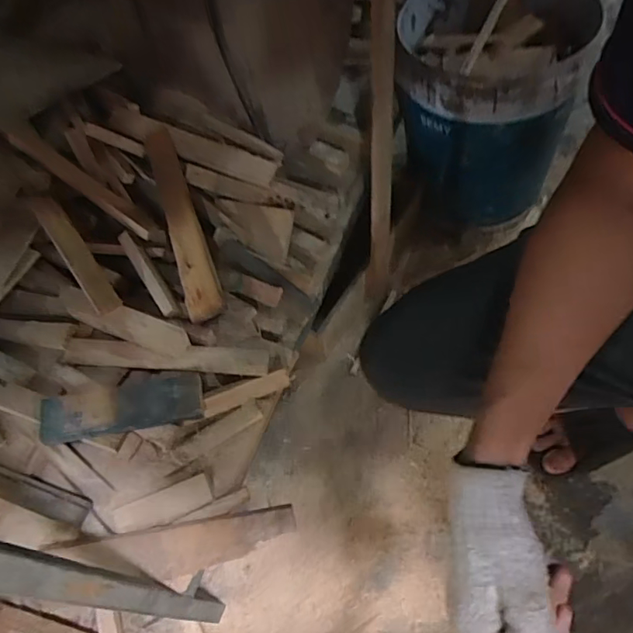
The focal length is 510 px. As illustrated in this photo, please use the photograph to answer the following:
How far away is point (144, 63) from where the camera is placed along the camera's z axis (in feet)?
2.568

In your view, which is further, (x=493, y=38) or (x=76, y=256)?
(x=493, y=38)

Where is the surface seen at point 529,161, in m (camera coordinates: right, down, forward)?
(0.337, -0.245, 0.808)

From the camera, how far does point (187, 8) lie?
29.05 inches

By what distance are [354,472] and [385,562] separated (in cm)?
12.3

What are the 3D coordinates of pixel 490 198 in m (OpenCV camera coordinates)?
(0.289, -0.195, 0.848)

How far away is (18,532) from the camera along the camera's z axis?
0.558 metres

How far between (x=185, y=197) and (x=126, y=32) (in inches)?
12.79

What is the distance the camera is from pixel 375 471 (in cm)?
73.8

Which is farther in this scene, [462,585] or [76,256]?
[76,256]

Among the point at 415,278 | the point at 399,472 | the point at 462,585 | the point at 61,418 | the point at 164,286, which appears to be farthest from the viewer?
the point at 415,278

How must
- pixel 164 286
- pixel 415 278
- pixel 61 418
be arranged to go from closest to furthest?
pixel 61 418 < pixel 164 286 < pixel 415 278

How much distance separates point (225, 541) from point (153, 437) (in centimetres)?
13.8

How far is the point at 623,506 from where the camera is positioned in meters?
0.669

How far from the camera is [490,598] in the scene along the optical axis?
12.91 inches

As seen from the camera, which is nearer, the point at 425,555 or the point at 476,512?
the point at 476,512

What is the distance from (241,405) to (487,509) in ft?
1.110

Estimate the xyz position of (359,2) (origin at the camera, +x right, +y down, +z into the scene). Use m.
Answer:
(0.071, -0.515, 0.838)

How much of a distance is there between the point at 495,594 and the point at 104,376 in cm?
47.9

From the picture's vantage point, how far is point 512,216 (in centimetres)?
88.3

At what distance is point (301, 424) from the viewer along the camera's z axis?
79.6 cm

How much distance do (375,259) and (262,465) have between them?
1.168 feet

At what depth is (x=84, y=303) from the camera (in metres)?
0.621
